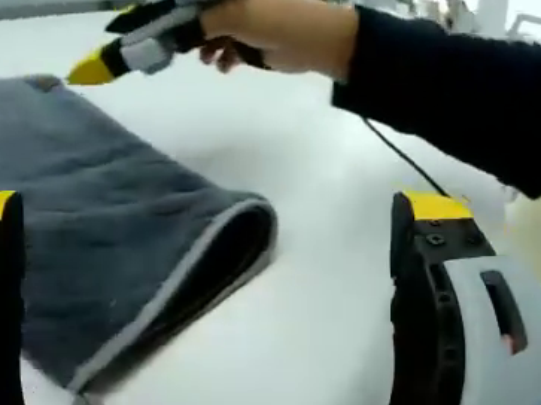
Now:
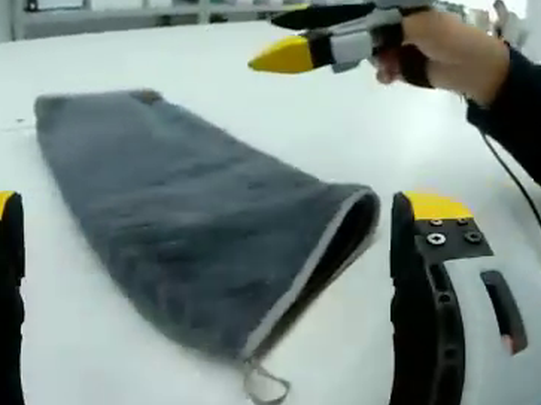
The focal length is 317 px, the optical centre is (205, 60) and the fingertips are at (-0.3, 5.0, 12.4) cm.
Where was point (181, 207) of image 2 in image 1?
[41, 206]
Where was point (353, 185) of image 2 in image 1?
[240, 193]
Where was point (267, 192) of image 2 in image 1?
[136, 195]
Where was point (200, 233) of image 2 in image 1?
[52, 236]
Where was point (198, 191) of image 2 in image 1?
[63, 188]
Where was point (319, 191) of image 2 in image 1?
[196, 198]
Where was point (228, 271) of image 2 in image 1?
[70, 286]
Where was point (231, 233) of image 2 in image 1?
[85, 239]
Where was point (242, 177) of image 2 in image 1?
[113, 176]
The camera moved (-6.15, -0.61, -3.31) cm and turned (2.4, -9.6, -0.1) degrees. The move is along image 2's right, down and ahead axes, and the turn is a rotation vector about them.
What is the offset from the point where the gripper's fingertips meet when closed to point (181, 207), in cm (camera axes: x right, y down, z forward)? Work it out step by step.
Same point in image 1: (41, 206)
Lens distortion: too large to triangulate
Estimated depth ≈ 22.0 cm
Right of the camera ≈ -1.8 cm
Down from the camera ≈ 11.1 cm
Offset = (right, down, depth) - fingertips = (-1.8, 11.1, 22.0) - (-0.3, 5.0, 12.4) = (-1.5, 6.1, 9.6) cm
Is that point where the fingertips would close? no
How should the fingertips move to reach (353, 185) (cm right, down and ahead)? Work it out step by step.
Same point in image 1: (240, 193)
Lens distortion: too large to triangulate
Estimated depth ≈ 20.4 cm
Right of the camera ≈ 11.0 cm
Down from the camera ≈ 9.3 cm
Offset = (right, down, depth) - fingertips = (11.0, 9.3, 20.4) - (-0.3, 5.0, 12.4) = (11.3, 4.3, 8.0) cm
Is that point where the fingertips would close? no
